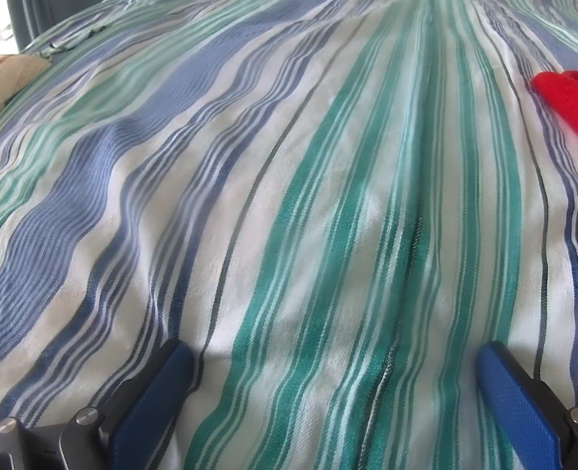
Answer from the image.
**Question:** Which is closest to the camera between the point at (410, 176) and the point at (501, 307)?
A. the point at (410, 176)
B. the point at (501, 307)
**Answer:** B. the point at (501, 307)

**Question:** Guess how far the point at (479, 78) is from the lens.
A. 17.4 cm
B. 46.7 cm
C. 28.5 cm
**Answer:** A. 17.4 cm

**Question:** Need depth of the point at (91, 245) from the camera.
A. 6.2 cm
B. 11.6 cm
**Answer:** B. 11.6 cm

**Question:** Guess how far the point at (63, 372) is from the lens.
A. 5.5 cm
B. 3.6 cm
C. 8.4 cm
**Answer:** C. 8.4 cm

**Question:** Compute the depth of the point at (91, 74) in camera coordinates.
A. 50.5 cm
B. 5.7 cm
C. 11.8 cm
D. 24.4 cm
**Answer:** D. 24.4 cm

